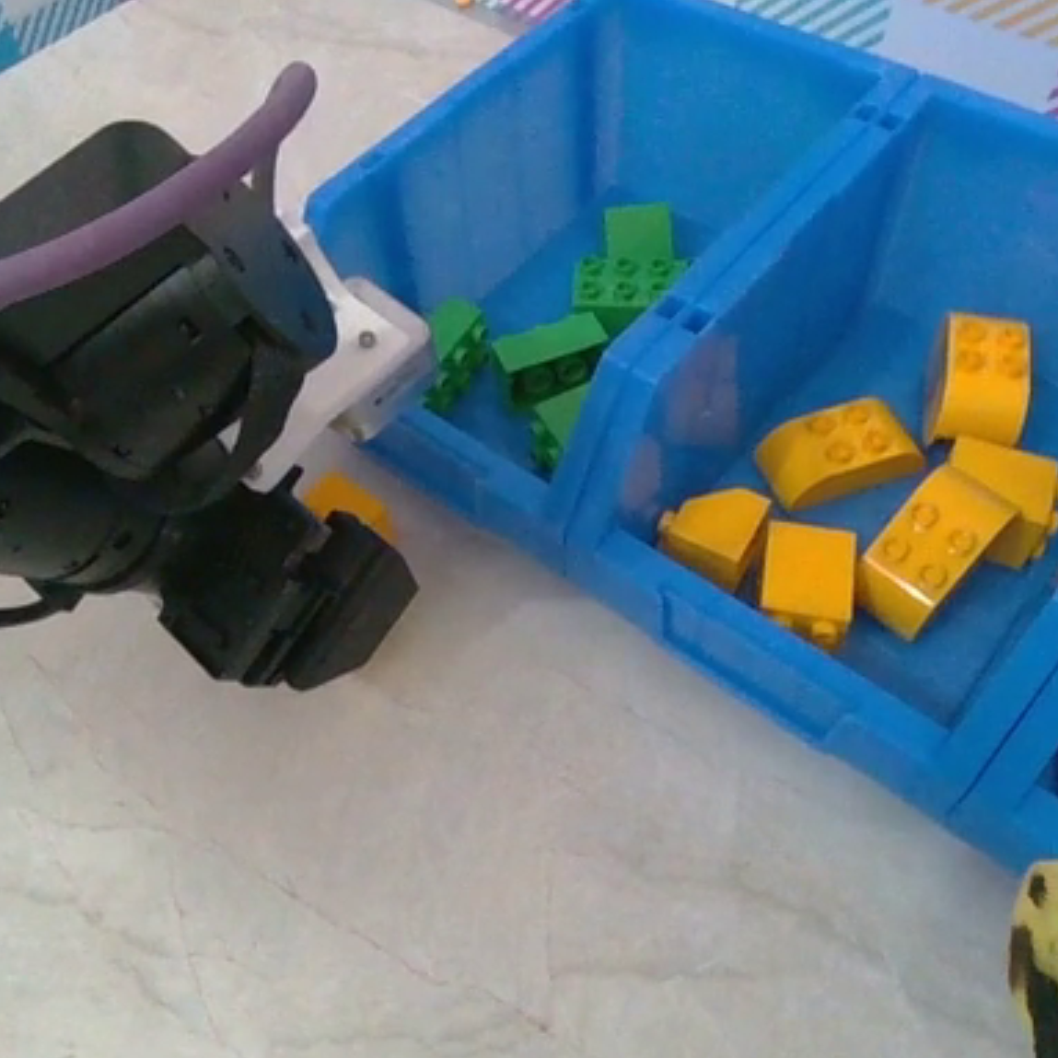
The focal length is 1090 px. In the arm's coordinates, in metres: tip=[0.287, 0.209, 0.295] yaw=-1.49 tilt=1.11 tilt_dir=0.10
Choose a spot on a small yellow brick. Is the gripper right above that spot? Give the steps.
Small yellow brick: pixel (846, 448)
Where the gripper would land: below the picture
Offset right in the picture ≈ 0.143 m
Offset up in the picture ≈ 0.258 m
Picture right, in the arm's axes = (cos(yaw), sin(yaw)) = (cos(-1.49), sin(-1.49)) = (0.081, -0.997)
Picture up, in the arm's axes = (-sin(yaw), cos(yaw)) = (0.997, 0.081)
Move = offset right × picture right + offset up × picture up = 0.143 × (0.081, -0.997) + 0.258 × (0.997, 0.081) = (0.269, -0.122) m
Target = tip + move = (0.287, 0.209) + (0.269, -0.122) = (0.556, 0.087) m
Distance to move = √(0.269² + (-0.122)²) = 0.295 m
Lined up (within 0.02 m)? 0.295 ≥ 0.02, so no
